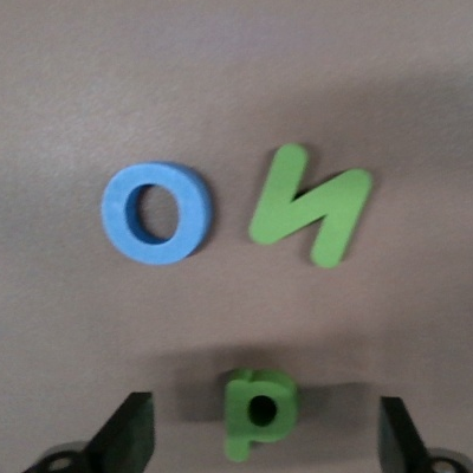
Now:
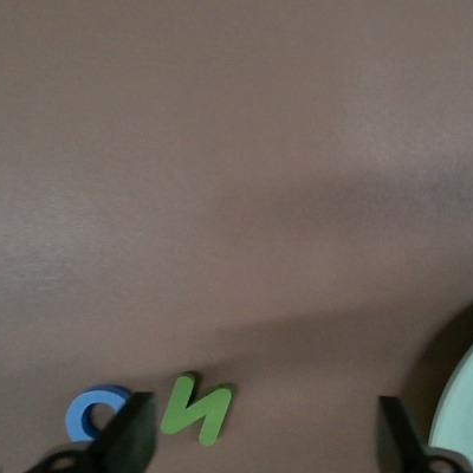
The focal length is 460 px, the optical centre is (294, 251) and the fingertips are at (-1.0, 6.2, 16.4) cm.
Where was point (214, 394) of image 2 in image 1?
[342, 178]
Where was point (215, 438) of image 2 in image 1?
[340, 256]
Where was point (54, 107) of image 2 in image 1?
out of view
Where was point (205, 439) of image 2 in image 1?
[322, 256]
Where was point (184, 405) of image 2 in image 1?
[288, 196]
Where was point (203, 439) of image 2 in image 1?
[320, 256]
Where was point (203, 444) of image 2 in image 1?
[319, 264]
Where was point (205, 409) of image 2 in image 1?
[325, 205]
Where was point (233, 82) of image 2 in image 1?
out of view
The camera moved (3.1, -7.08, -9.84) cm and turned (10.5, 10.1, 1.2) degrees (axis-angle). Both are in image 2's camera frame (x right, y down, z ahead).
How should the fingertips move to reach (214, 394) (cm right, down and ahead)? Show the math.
Same point in image 1: (342, 178)
Lens distortion: small
Without the rotation = (342, 178) rotated by (-10.5, -10.1, -1.2) degrees = (260, 263)
Disparity in y = 263 - 394 = -131 px
Pixels from centre = 263 - 251 = 12 px
Depth = (focal length * move down - pixels from centre * move ahead) / disparity = (460 * (-7.08) - 12 * (-9.84)) / (-131) = (-3256.8 - (-118.08)) / (-131) = -3138.72 / (-131) = 24.0 cm
Right of the camera = (x - centre x) * depth / focal length = (214 - 294) * 24.0 / 460 = -4.2 cm
Down from the camera = (y - centre y) * depth / focal length = (394 - 251) * 24.0 / 460 = 7.5 cm
From the fingertips = (right, down, depth) - fingertips = (-4.2, 7.5, 24.0) - (-1.0, 6.2, 16.4) = (-3.2, 1.3, 7.6) cm
Between the fingers? no
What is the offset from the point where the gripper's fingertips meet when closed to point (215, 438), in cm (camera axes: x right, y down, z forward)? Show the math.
Same point in image 1: (340, 256)
Lens distortion: small
Without the rotation = (340, 256) rotated by (-10.5, -10.1, -1.2) degrees = (260, 341)
Disparity in y = 341 - 438 = -97 px
Pixels from centre = 341 - 251 = 90 px
Depth = (focal length * move down - pixels from centre * move ahead) / disparity = (460 * (-7.08) - 90 * (-9.84)) / (-97) = (-3256.8 - (-885.6)) / (-97) = -2371.2 / (-97) = 24.4 cm
Right of the camera = (x - centre x) * depth / focal length = (215 - 294) * 24.4 / 460 = -4.2 cm
Down from the camera = (y - centre y) * depth / focal length = (438 - 251) * 24.4 / 460 = 9.9 cm
From the fingertips = (right, down, depth) - fingertips = (-4.2, 9.9, 24.4) - (-1.0, 6.2, 16.4) = (-3.2, 3.7, 8.0) cm
Between the fingers? no
